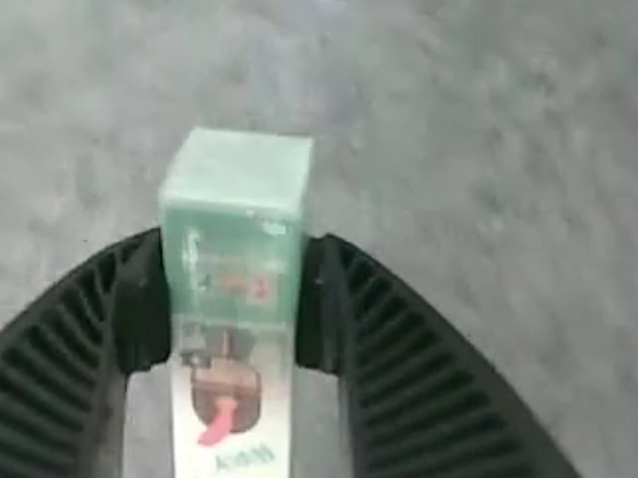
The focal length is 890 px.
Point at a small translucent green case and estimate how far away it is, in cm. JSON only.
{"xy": [232, 213], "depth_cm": 11.7}
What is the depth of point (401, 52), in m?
0.258
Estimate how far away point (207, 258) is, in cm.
12.0
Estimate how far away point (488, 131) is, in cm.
25.8
